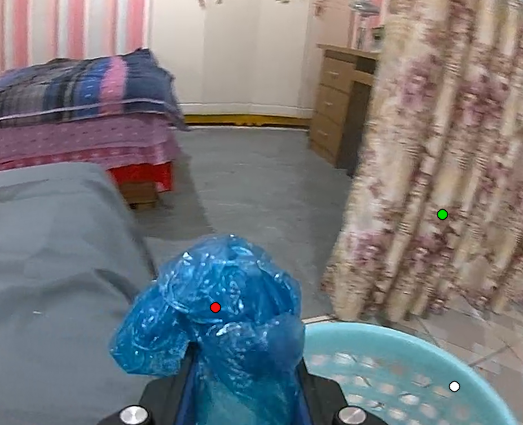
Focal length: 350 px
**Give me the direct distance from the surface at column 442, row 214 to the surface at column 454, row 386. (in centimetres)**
About 62.1 centimeters

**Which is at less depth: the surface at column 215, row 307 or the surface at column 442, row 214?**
The surface at column 215, row 307

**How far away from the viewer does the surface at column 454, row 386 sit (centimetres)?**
About 22.0 centimeters

